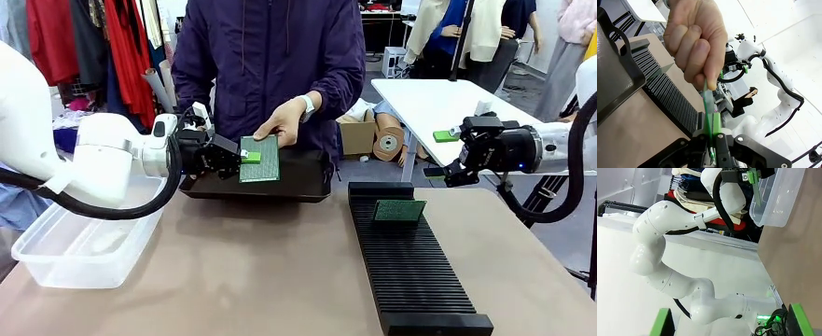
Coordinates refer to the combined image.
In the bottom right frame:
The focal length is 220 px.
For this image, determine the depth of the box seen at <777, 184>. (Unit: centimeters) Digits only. 65.2
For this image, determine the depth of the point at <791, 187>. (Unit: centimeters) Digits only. 66.8
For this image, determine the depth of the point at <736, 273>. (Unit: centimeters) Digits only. 207.5
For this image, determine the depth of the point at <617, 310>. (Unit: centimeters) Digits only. 226.6
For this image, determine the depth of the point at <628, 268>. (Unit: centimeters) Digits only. 208.0
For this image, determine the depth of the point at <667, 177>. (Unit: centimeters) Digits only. 639.1
